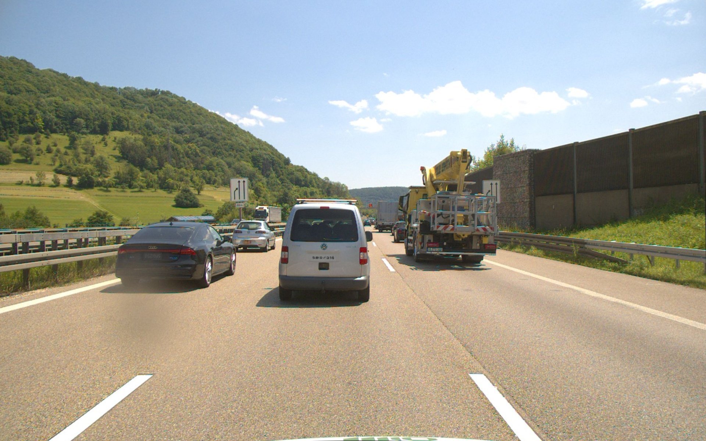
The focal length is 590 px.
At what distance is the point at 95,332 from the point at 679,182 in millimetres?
25851

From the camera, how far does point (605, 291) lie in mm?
13112

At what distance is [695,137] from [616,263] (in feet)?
31.9

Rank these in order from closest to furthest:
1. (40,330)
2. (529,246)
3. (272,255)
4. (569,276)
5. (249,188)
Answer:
1. (40,330)
2. (569,276)
3. (272,255)
4. (529,246)
5. (249,188)

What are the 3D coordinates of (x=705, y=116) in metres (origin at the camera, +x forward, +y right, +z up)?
(24.66, 14.41, 3.98)

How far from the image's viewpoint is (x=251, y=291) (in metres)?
12.6

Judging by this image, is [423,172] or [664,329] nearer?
[664,329]

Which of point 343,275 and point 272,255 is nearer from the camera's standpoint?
point 343,275

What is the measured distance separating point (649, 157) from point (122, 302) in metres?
25.6

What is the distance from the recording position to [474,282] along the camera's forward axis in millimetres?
14987

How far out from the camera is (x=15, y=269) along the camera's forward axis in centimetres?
1214

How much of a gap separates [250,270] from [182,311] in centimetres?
794

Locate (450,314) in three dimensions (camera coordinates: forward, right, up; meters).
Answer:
(9.77, 1.52, -1.54)

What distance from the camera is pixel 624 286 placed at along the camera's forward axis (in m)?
14.2

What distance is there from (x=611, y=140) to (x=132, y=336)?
95.6 ft

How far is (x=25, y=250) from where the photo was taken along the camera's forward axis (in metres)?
13.4

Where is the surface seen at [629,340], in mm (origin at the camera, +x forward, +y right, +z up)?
(7760, 3542, -1537)

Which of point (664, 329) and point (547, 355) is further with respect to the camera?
point (664, 329)

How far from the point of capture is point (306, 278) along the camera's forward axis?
1053 centimetres

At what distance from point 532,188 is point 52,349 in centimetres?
3634

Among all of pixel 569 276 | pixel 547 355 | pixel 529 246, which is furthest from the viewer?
pixel 529 246

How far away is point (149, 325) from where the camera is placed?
867 cm

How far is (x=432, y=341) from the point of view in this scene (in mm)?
7578
